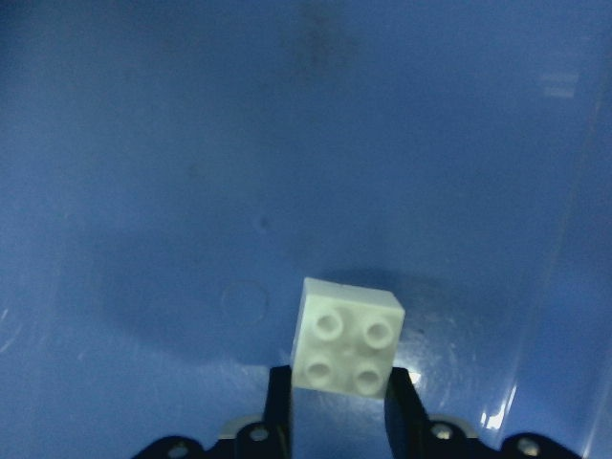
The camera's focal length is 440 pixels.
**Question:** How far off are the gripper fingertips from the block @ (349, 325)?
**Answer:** roughly 1.3 in

